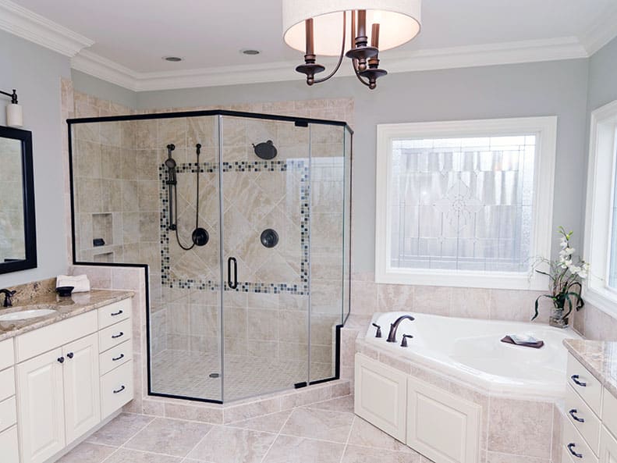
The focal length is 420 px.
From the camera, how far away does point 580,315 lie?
10.7 feet

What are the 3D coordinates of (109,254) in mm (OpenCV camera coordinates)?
(-1643, 193, 3436)

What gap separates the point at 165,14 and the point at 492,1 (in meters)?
2.10

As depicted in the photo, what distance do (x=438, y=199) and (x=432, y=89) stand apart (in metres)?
0.95

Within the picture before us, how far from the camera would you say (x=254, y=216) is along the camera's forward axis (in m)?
3.80

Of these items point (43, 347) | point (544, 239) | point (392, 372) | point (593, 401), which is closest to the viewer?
point (593, 401)

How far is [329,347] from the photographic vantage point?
11.9 ft

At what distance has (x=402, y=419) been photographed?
9.19 feet

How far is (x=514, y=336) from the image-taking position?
316 cm

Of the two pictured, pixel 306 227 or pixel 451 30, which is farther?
pixel 306 227

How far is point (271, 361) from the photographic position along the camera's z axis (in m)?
3.84

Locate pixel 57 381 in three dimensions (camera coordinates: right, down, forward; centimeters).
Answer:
(-149, 89, 246)

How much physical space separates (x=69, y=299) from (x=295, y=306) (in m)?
1.83

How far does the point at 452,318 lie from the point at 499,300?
0.44 metres

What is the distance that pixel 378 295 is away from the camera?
3815 millimetres

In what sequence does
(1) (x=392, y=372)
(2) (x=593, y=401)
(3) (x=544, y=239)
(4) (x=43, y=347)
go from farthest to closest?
1. (3) (x=544, y=239)
2. (1) (x=392, y=372)
3. (4) (x=43, y=347)
4. (2) (x=593, y=401)

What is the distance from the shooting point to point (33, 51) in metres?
2.91

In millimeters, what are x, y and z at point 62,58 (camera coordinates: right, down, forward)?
(-1868, -1311, 3161)

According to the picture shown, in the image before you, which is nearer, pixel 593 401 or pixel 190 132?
pixel 593 401

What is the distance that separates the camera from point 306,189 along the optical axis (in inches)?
145

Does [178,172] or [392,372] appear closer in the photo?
[392,372]

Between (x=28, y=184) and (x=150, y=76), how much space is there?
1.79 m

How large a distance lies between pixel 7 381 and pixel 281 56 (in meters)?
3.03
